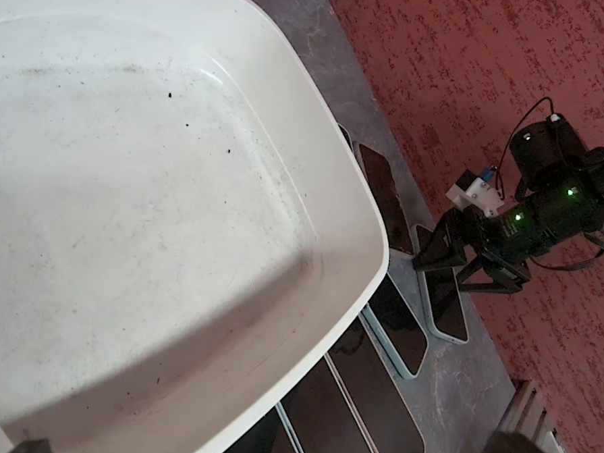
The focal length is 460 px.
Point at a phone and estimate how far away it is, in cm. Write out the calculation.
Location: (387, 185)
Edges: (369, 148), (404, 252)
Size in the image = √((404 − 369)² + (252 − 148)²) = 110 px
Actual size ≈ 14.6 cm
Depth = focal length × actual size ÷ size in the image = 460 × 14.6 ÷ 110 = 61.1 cm
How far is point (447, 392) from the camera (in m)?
0.53
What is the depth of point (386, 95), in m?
0.81
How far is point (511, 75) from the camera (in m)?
0.69
